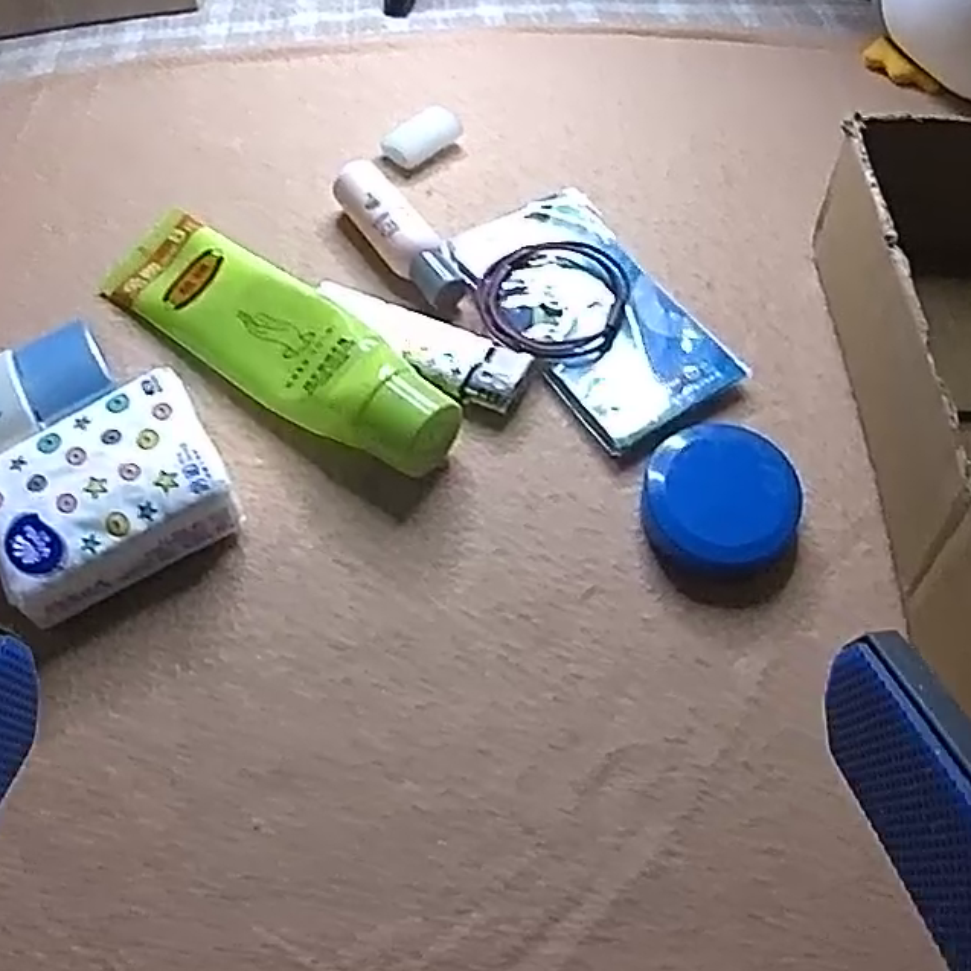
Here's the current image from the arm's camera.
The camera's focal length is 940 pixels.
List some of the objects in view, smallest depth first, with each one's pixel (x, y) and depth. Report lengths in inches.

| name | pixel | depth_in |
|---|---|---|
| blue round container | [720, 500] | 10.7 |
| blue flat package | [663, 366] | 12.3 |
| green tube | [302, 357] | 12.4 |
| small white bottle | [387, 221] | 13.7 |
| white cap | [436, 128] | 15.4 |

